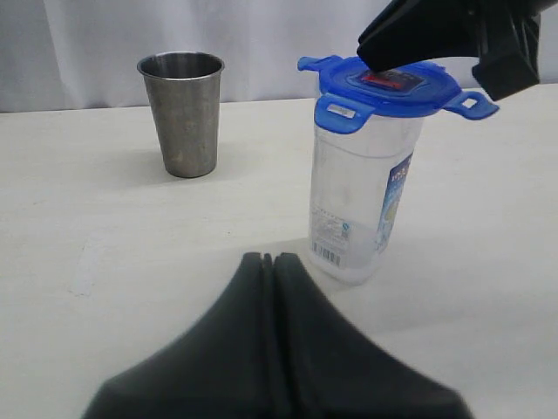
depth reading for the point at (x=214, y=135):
497 mm
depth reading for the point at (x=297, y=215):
453 mm
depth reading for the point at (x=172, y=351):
67 mm
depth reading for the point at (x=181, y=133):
465 mm
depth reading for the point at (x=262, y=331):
76 mm
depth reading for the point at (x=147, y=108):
665 mm
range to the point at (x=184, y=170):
497 mm
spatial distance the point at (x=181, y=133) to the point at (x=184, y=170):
50 mm
